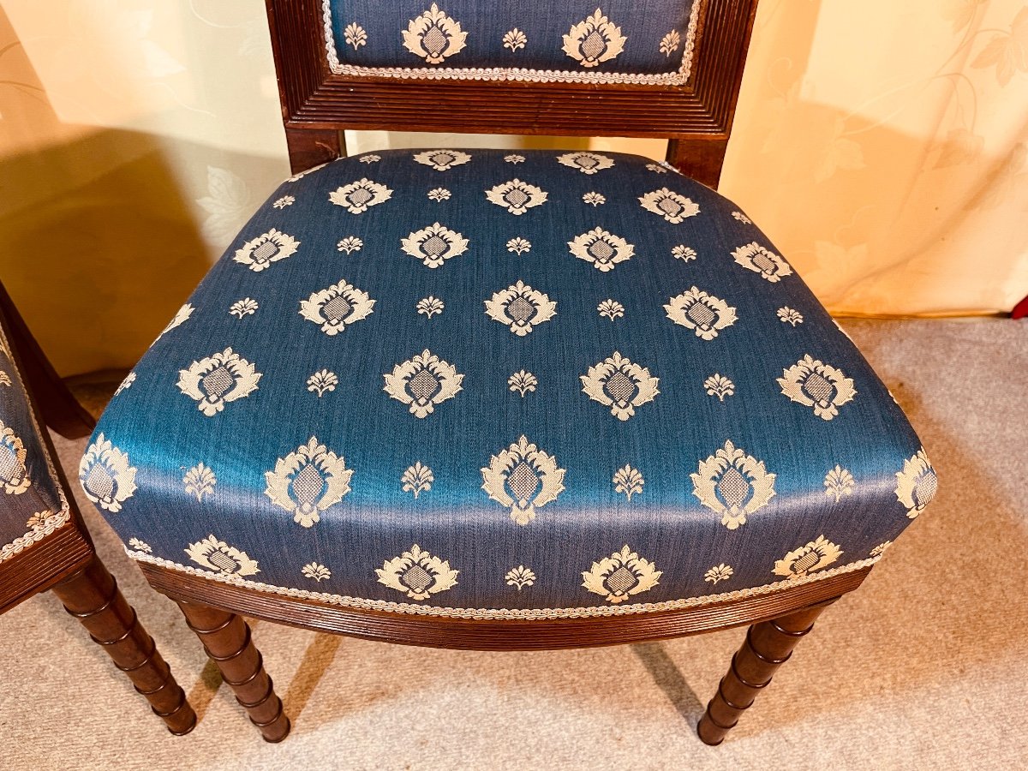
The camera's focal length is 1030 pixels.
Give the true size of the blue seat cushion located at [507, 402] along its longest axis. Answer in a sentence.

Taking its longest dimension, the blue seat cushion located at [507, 402] measures about 477 mm.

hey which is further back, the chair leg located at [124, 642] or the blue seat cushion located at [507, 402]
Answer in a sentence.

Comparing the chair leg located at [124, 642] with the blue seat cushion located at [507, 402], the object at greater depth is the chair leg.

